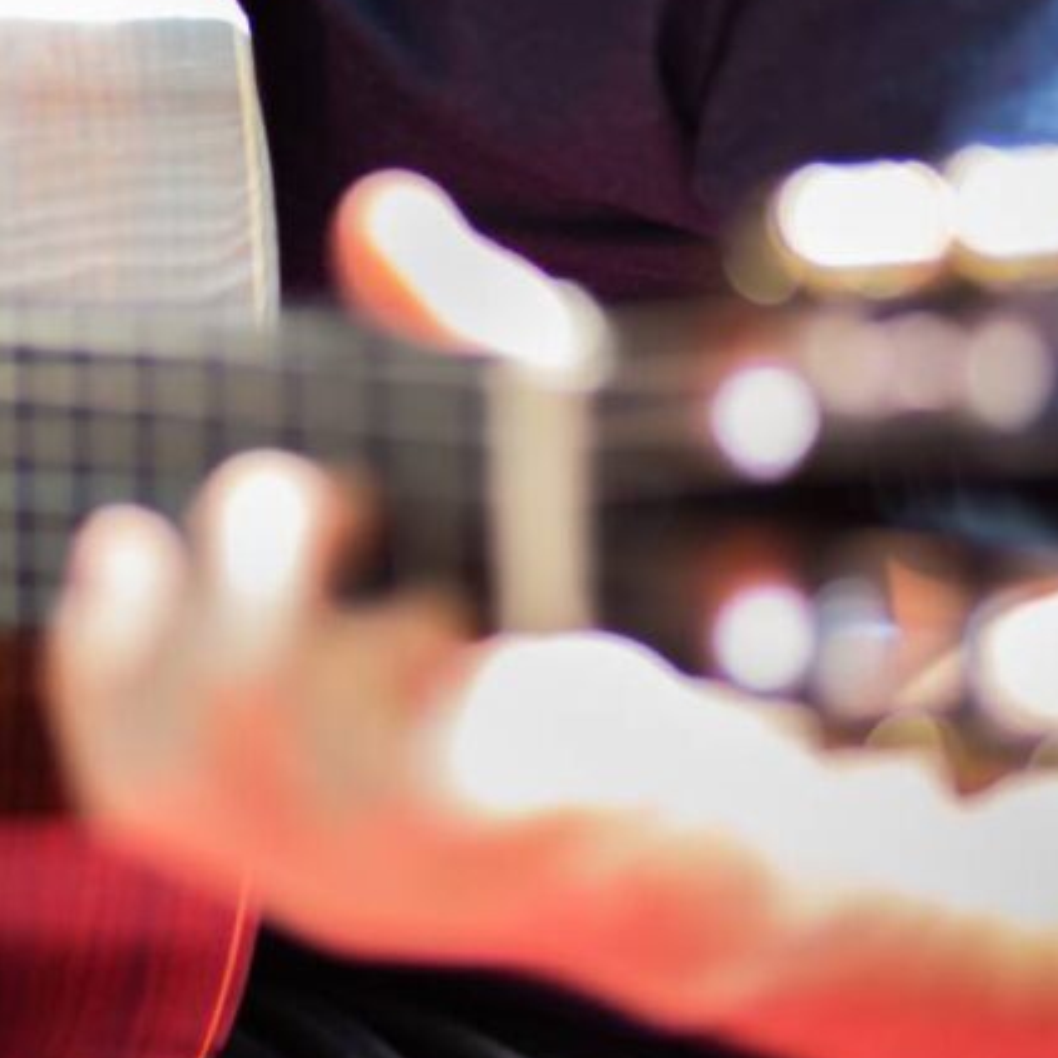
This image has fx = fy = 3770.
<question>Quick check: width of the guitar tuning peg near x=860, y=227?</question>
<answer>0.018 metres</answer>
